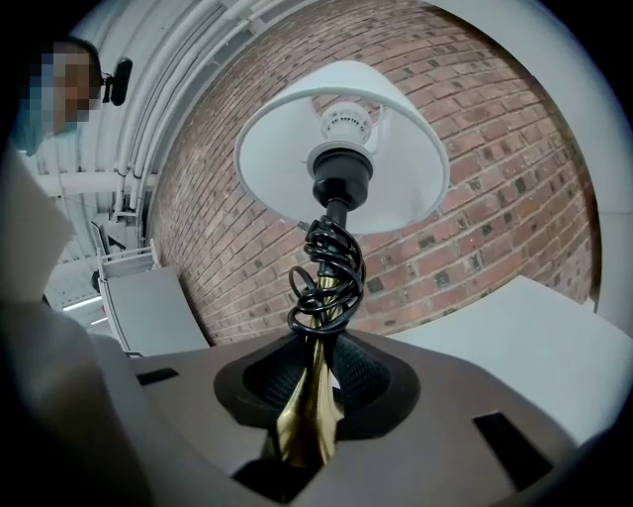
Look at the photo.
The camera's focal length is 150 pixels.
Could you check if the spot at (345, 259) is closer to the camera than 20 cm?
Yes

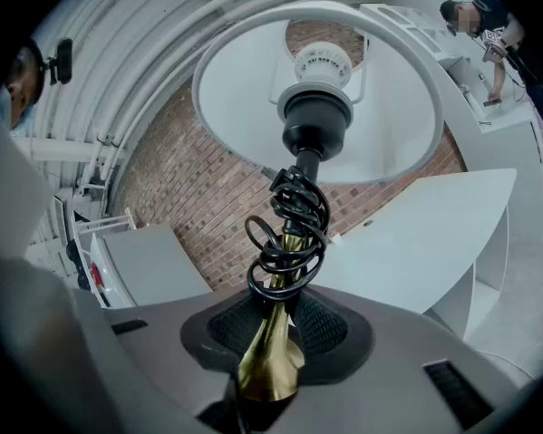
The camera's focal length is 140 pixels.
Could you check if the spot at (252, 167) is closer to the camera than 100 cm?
Yes

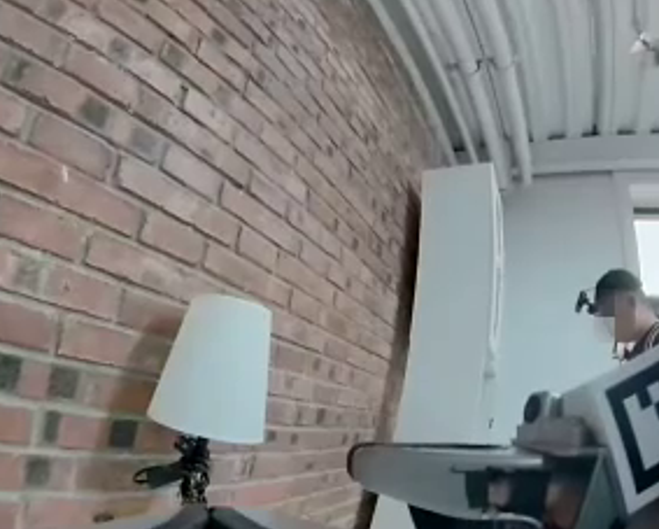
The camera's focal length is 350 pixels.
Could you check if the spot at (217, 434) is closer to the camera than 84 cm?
Yes

